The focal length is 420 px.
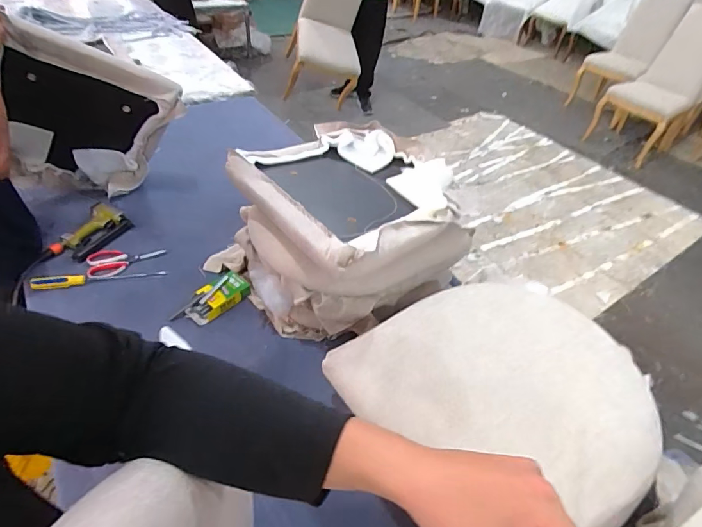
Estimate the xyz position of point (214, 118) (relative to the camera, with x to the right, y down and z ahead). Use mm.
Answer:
(-605, -639, 1878)

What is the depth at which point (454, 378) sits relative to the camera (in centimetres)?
69.4

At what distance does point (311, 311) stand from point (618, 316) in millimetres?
1935

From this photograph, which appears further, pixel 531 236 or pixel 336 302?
pixel 531 236

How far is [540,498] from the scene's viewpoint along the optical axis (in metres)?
0.284

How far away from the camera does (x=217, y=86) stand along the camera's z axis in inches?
91.17

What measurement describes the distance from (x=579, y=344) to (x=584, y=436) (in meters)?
0.170

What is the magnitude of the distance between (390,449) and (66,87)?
1295 millimetres

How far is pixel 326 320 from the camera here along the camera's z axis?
93.7 centimetres

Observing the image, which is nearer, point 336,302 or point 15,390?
point 15,390

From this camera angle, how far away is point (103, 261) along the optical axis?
3.695 feet

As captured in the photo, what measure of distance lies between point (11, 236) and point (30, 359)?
100.3cm

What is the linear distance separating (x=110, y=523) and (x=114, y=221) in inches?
45.41

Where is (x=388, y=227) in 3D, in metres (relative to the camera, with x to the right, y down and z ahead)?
(0.078, -0.074, 0.882)

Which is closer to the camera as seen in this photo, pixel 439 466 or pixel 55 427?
pixel 439 466

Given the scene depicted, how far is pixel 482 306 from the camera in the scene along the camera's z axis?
31.61 inches

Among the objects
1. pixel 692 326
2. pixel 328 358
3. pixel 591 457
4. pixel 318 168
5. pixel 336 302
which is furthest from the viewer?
pixel 692 326

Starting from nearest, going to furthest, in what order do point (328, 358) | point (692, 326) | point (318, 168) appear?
point (328, 358) < point (318, 168) < point (692, 326)

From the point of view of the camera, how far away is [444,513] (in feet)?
0.954

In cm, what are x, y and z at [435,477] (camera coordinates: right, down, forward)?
(6.0, 15.1, 30.1)

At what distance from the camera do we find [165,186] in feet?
4.620

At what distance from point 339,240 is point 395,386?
293mm

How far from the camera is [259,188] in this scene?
955mm
